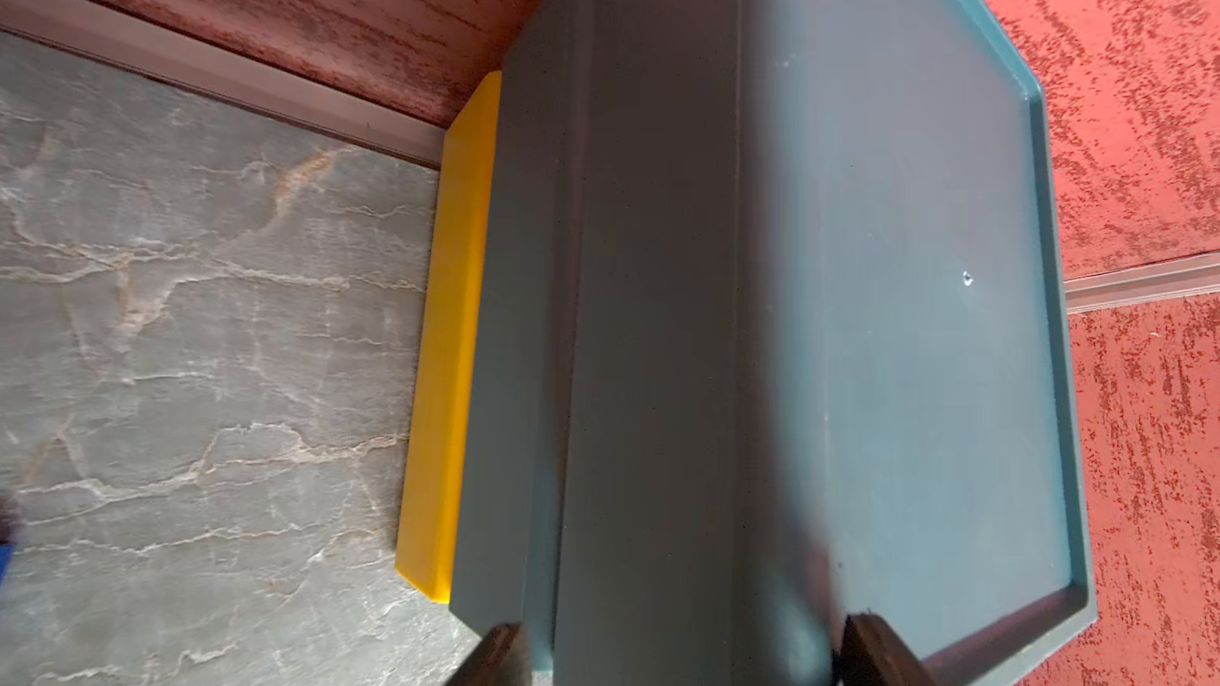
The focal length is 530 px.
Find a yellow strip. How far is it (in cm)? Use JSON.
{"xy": [449, 331], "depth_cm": 21.8}
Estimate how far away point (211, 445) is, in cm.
20.7
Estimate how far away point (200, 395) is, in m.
0.207
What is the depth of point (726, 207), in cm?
10.2
